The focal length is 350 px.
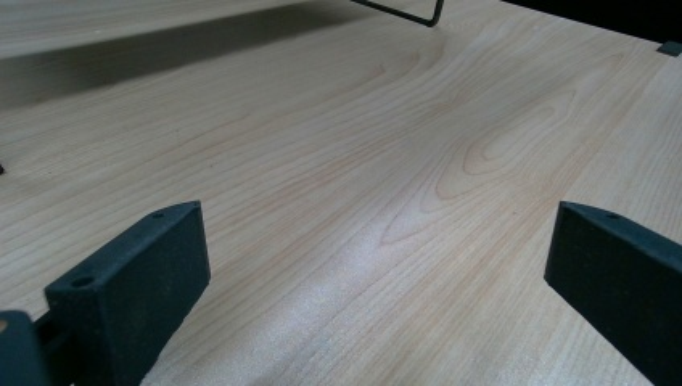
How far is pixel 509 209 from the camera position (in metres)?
0.149

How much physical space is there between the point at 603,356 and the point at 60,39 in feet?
1.094

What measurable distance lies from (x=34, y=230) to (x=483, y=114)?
0.219 meters

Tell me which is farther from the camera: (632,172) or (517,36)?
(517,36)

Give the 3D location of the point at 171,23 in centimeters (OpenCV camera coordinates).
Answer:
(-13.2, -13.2, 26.9)

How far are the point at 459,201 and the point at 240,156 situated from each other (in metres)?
0.100

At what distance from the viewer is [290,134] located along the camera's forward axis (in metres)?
0.177

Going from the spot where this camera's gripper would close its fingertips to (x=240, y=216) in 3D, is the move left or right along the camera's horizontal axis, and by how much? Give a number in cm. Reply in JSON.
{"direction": "left", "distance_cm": 4.8}

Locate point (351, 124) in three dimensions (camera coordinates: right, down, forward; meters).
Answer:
(0.005, -0.037, 0.188)

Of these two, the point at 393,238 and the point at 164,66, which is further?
the point at 164,66

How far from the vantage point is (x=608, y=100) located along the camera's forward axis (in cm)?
23.6

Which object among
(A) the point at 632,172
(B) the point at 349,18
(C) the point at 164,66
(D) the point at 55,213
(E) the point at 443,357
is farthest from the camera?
(B) the point at 349,18

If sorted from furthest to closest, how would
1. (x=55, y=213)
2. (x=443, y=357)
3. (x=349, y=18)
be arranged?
1. (x=349, y=18)
2. (x=55, y=213)
3. (x=443, y=357)

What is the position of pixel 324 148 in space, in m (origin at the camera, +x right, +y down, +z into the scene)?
(-0.008, -0.022, 0.170)

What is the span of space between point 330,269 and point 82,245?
85mm

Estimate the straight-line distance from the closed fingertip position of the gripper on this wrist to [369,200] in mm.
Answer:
33

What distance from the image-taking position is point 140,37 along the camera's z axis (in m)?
0.245

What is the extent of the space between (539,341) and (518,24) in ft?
1.117

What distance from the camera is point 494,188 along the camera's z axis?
0.159 metres

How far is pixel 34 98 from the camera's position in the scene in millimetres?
180

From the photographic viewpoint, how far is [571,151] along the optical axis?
7.37 inches

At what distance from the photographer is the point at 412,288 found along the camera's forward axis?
0.117m

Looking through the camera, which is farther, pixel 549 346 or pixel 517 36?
pixel 517 36

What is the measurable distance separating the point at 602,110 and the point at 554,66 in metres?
0.066

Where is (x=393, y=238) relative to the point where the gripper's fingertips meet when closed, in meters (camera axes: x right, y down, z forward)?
(0.010, 0.010, 0.019)

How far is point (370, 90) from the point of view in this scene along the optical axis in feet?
0.716

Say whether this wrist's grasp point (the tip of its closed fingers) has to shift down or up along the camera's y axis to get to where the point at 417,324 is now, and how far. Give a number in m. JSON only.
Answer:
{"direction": "down", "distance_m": 0.033}
